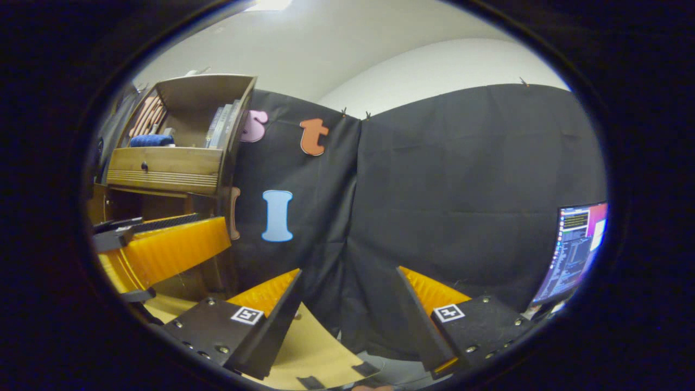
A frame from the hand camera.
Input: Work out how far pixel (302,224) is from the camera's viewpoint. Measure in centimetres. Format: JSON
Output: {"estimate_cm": 93.0}
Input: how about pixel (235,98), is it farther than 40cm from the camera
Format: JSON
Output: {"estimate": true}
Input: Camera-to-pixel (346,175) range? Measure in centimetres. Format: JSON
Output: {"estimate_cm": 108.0}
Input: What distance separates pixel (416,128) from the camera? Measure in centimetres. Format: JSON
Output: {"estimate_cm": 82.8}
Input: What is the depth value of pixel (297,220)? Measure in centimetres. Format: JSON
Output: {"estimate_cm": 92.2}
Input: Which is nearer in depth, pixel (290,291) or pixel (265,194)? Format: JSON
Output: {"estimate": "pixel (290,291)"}
